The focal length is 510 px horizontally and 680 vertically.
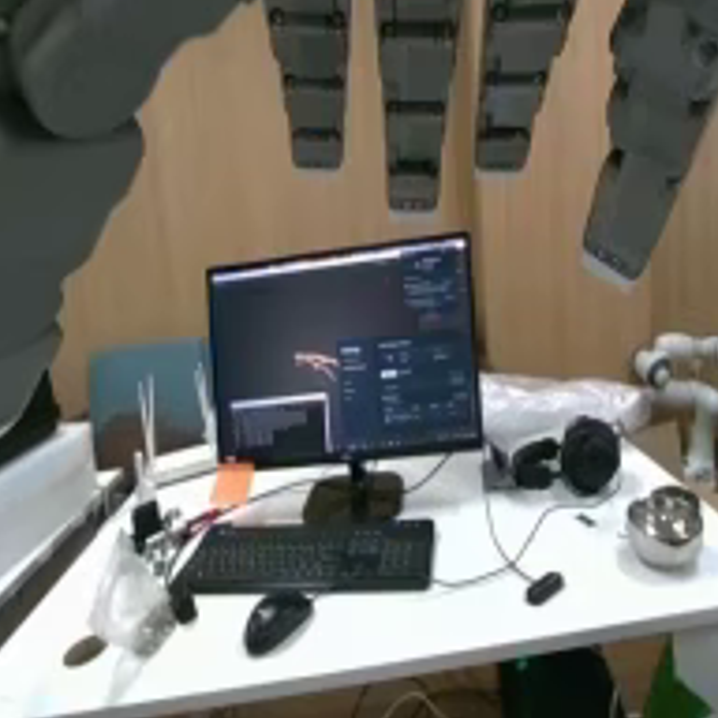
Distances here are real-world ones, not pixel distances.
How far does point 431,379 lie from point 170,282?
83.88 inches

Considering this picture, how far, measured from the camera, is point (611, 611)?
70.2cm

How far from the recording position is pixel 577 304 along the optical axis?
2.406m

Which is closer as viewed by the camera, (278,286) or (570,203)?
(278,286)

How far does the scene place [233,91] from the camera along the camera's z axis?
8.763 feet

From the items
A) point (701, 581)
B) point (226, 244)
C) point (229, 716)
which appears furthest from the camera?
point (226, 244)

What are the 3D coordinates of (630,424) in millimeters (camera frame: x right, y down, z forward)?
(599, 109, 1102)

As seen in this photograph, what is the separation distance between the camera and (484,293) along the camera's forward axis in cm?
243.2

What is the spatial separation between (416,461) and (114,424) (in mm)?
1627

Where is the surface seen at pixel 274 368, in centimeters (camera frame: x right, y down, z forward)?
(-17.1, 1.4, 106.2)

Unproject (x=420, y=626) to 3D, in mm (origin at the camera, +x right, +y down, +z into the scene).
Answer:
(88, 287, 736)

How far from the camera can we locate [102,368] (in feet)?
7.789

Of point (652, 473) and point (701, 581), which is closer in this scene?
point (701, 581)

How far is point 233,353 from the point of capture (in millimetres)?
1075

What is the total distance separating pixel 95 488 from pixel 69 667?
60.5 centimetres

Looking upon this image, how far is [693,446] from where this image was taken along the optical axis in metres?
2.468

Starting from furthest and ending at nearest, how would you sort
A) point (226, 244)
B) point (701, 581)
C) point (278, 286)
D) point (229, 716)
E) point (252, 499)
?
1. point (226, 244)
2. point (229, 716)
3. point (252, 499)
4. point (278, 286)
5. point (701, 581)

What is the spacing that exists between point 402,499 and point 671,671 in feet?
2.364

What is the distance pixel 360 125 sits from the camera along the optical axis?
2.677m

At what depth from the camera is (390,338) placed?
3.365 feet

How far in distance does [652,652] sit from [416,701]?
0.785 m

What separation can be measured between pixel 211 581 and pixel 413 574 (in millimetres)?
342

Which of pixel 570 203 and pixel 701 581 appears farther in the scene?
pixel 570 203
